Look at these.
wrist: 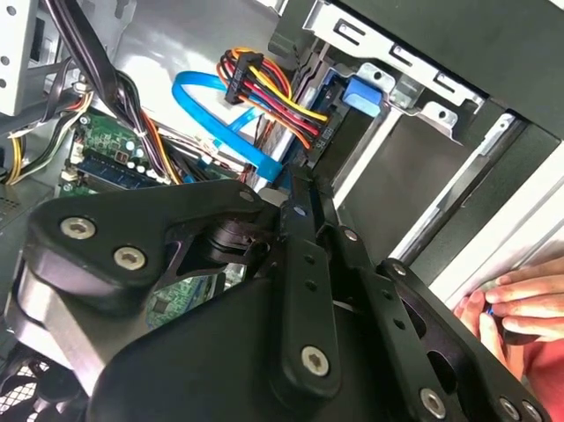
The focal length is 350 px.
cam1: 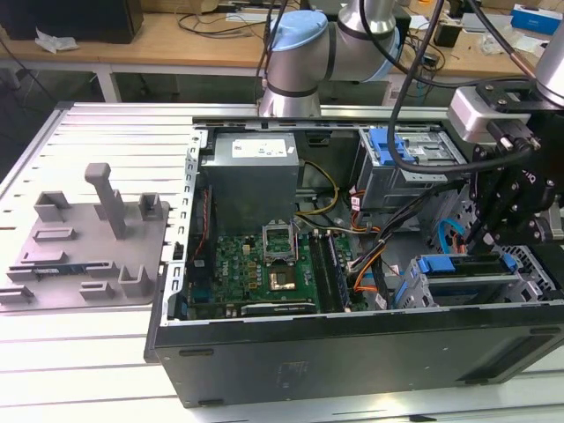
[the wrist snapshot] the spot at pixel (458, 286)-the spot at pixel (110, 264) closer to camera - the spot at pixel (110, 264)
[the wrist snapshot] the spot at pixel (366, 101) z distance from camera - 0.154 m
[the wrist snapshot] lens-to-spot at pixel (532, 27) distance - 0.130 m
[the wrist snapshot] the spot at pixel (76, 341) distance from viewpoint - 0.063 m
